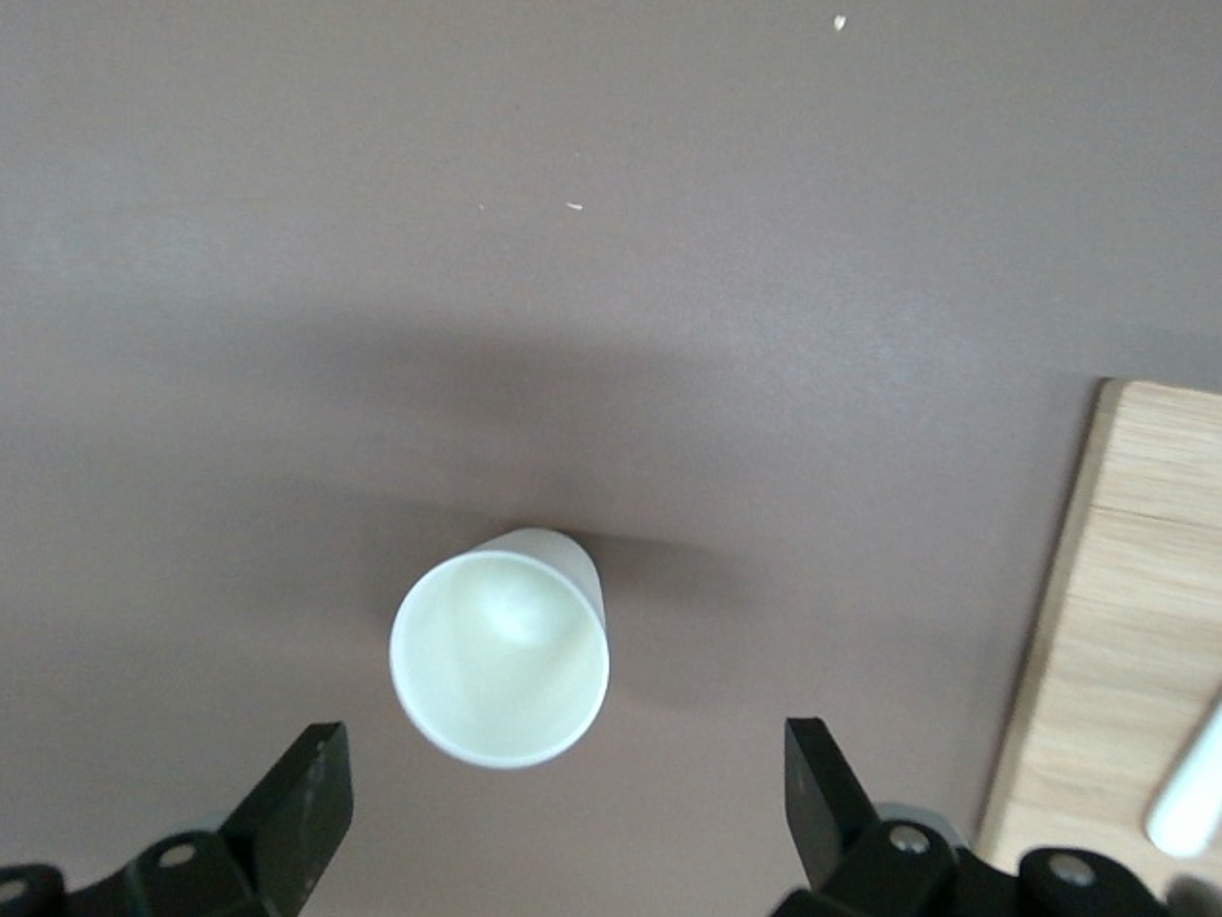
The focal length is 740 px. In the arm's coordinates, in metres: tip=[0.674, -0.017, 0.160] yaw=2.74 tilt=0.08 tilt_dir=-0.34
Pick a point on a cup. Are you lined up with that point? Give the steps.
Cup: pixel (499, 635)
Going straight down, the gripper lands at: (604, 598)
Offset right in the image ≈ -0.052 m
Offset up in the image ≈ -0.035 m
Image right, in the arm's axes = (cos(yaw), sin(yaw)) = (cos(2.74), sin(2.74)) = (-0.920, 0.391)
Image up, in the arm's axes = (-sin(yaw), cos(yaw)) = (-0.391, -0.920)
Move = offset right × image right + offset up × image up = -0.052 × (-0.920, 0.391) + (-0.035) × (-0.391, -0.920) = (0.062, 0.012) m
Target = tip + move = (0.674, -0.017) + (0.062, 0.012) = (0.736, -0.005) m
Length of the move = √(0.062² + 0.012²) = 0.063 m
Lined up (within 0.02 m)? 0.063 ≥ 0.02, so no
